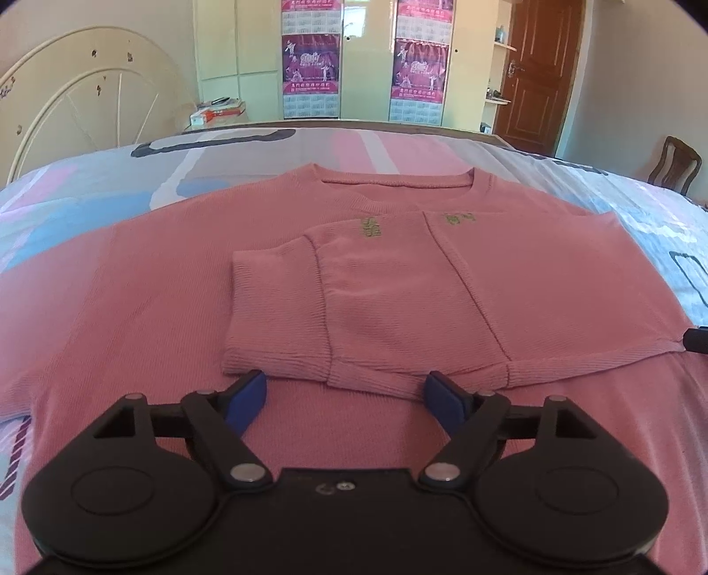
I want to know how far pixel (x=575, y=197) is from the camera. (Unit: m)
0.337
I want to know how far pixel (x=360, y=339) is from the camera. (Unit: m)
0.168
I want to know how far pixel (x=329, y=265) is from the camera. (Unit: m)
0.209
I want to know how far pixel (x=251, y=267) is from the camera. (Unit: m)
0.202
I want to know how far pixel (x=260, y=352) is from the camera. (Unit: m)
0.155
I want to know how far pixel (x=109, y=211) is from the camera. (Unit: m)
0.262
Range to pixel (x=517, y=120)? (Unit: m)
2.565
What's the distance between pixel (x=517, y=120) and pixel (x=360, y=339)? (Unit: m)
3.433
